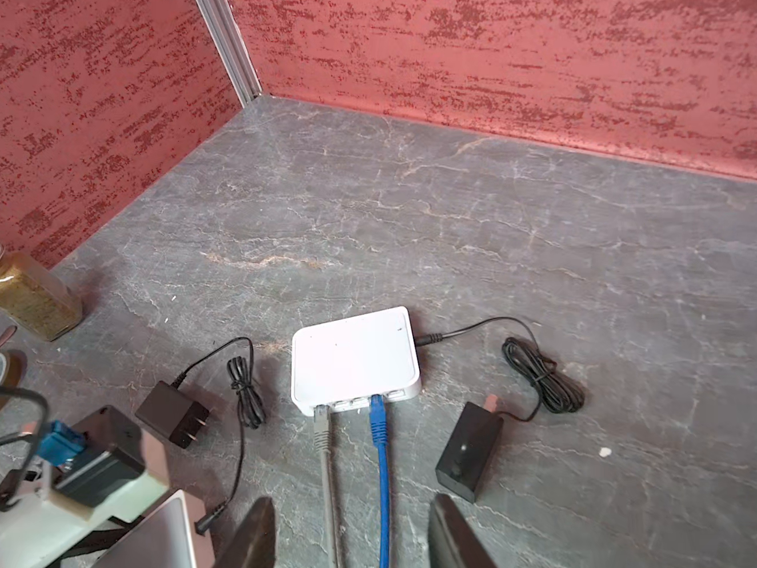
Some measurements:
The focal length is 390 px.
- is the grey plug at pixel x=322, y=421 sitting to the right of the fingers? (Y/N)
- N
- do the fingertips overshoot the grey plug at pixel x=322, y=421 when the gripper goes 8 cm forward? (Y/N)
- N
